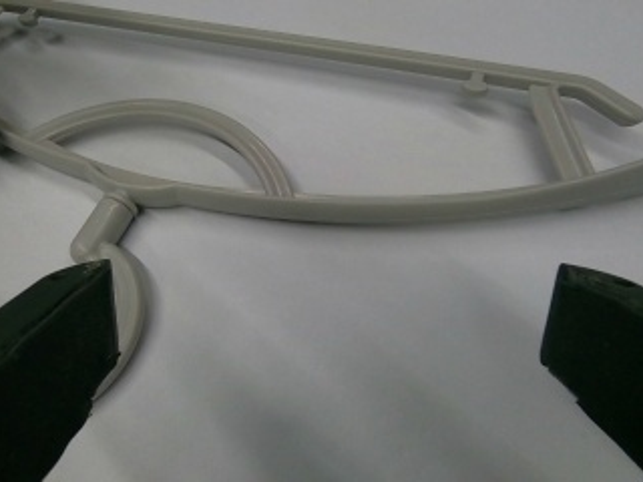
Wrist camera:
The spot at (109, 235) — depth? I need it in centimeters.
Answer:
15.1 cm.
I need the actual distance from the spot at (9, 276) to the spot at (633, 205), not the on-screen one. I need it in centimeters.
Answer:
About 22.7 cm, straight-line.
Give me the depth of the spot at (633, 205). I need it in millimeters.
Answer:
About 167 mm from the camera.
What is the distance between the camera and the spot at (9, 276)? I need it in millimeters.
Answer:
Estimated at 146 mm.
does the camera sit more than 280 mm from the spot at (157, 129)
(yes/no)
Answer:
no
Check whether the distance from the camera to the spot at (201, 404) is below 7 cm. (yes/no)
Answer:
no
